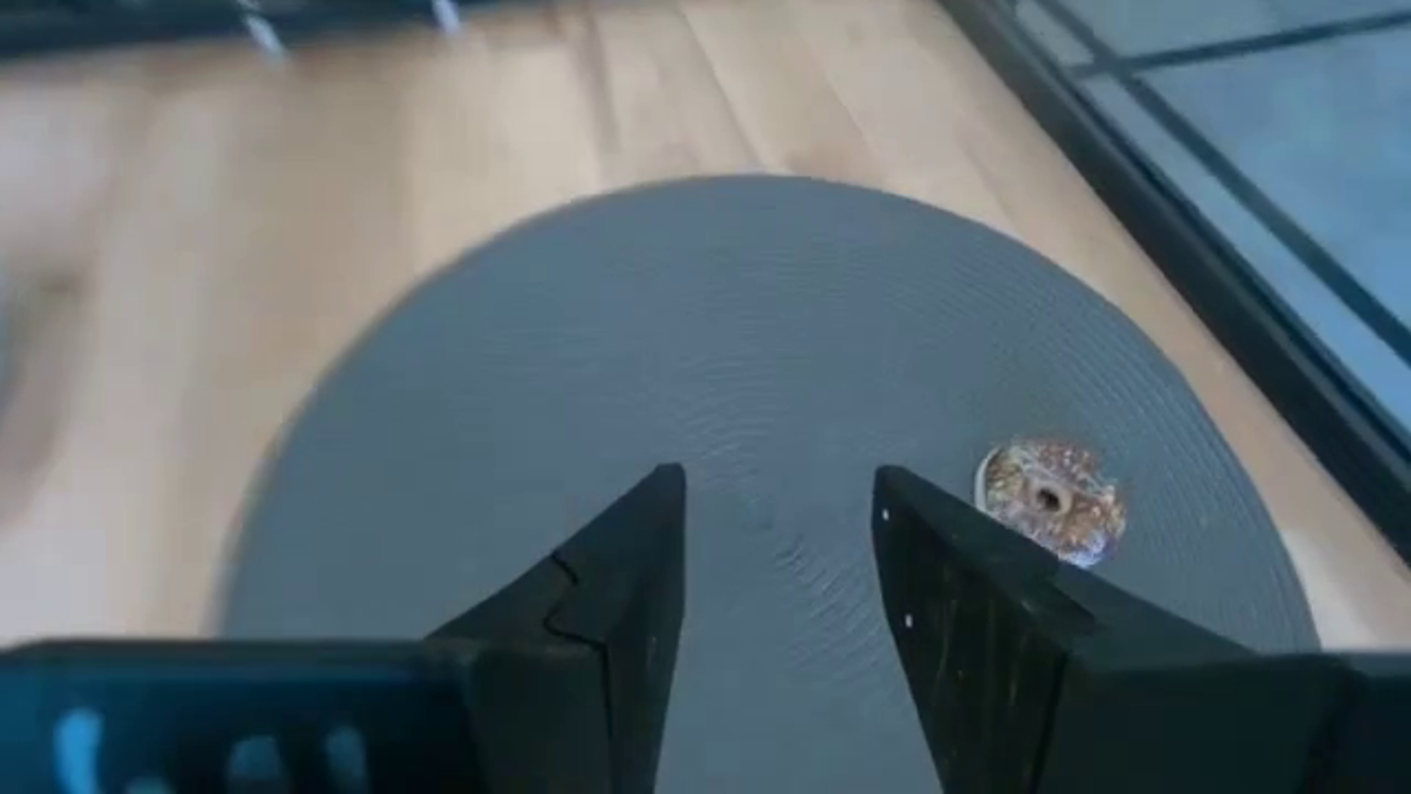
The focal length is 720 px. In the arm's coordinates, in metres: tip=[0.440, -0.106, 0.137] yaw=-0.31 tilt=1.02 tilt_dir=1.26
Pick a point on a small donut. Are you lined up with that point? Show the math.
Small donut: pixel (1054, 473)
Where the gripper would land if lowered straight down: (732, 736)
Gap right in the image ≈ 0.120 m
Gap up in the image ≈ 0.089 m
Image right, in the arm's axes = (cos(yaw), sin(yaw)) = (cos(-0.31), sin(-0.31)) = (0.952, -0.305)
Image up, in the arm's axes = (-sin(yaw), cos(yaw)) = (0.305, 0.952)
Move = gap right * image right + gap up * image up = 0.120 * (0.952, -0.305) + 0.089 * (0.305, 0.952) = (0.141, 0.048) m
Goal = tip + move = (0.440, -0.106) + (0.141, 0.048) = (0.581, -0.058) m
Distance to move = sqrt(0.141^2 + 0.048^2) = 0.149 m
Lined up (within 0.02 m)? 0.149 >= 0.02, so no
